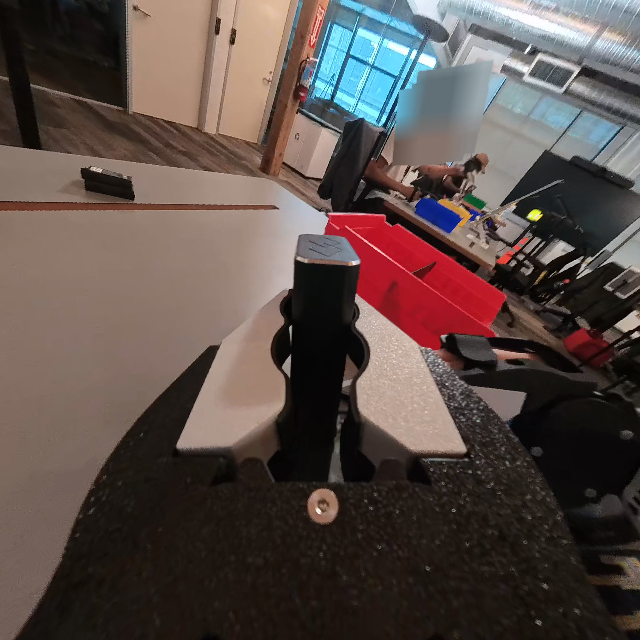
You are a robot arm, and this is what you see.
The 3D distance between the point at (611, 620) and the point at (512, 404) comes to 5 inches.
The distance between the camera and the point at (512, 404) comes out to 6 inches.
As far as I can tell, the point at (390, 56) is 174 inches from the camera.
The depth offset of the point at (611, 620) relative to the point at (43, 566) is -3 inches.
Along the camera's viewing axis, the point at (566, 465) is 6 inches out.
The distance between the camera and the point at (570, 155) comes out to 191 inches.
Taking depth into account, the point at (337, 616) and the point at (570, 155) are 286 inches apart.
